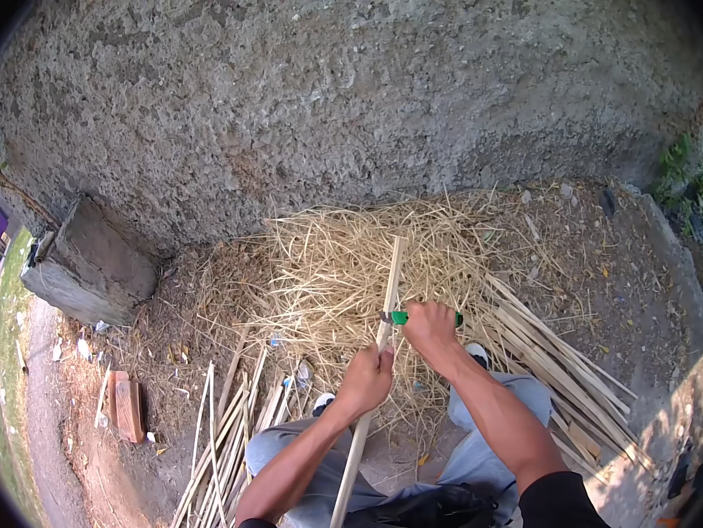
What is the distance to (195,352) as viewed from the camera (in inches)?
35.46

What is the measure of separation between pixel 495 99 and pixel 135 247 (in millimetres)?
1508

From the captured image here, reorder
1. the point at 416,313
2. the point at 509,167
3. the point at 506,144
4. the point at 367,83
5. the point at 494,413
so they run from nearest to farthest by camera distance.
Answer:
the point at 494,413, the point at 416,313, the point at 367,83, the point at 506,144, the point at 509,167

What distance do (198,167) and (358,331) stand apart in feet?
2.38

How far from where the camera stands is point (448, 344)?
0.39 metres

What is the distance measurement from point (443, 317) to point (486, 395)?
14.4cm

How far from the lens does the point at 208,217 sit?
37.08 inches

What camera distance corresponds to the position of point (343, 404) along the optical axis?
0.32 metres

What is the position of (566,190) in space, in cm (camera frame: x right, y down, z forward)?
(105.1, -36.3, 98.2)

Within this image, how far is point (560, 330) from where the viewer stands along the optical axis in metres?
0.81

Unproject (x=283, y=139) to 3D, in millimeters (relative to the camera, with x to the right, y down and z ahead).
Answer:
(-206, -370, 734)

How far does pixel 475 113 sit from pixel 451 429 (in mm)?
1025

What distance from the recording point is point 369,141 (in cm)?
79.7

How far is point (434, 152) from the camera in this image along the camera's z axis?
2.811 feet

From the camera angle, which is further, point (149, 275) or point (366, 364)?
point (149, 275)

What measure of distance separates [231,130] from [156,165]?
0.956 feet

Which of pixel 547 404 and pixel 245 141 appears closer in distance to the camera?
pixel 547 404

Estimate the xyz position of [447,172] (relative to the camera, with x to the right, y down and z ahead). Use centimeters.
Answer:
(36.1, -34.7, 94.3)

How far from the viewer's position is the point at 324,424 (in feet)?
1.02

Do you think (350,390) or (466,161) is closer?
(350,390)

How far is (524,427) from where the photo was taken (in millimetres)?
273

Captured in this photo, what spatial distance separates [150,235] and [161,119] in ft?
1.87

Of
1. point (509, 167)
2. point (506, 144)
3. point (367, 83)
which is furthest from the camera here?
point (509, 167)
